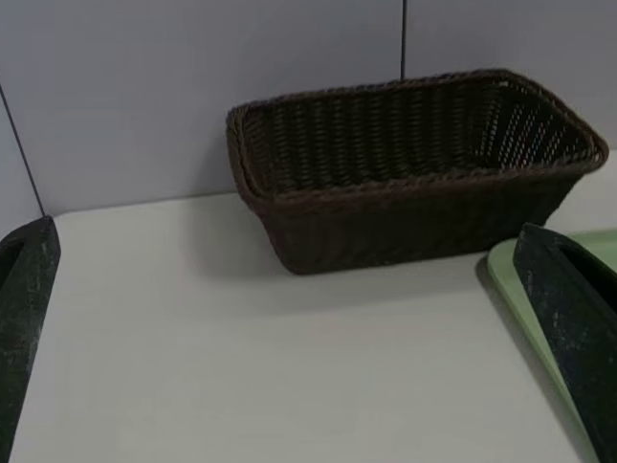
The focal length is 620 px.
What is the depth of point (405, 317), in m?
0.49
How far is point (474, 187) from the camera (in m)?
0.46
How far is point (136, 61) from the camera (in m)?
0.60
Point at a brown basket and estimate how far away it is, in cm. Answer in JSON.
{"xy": [329, 165], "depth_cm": 64.3}
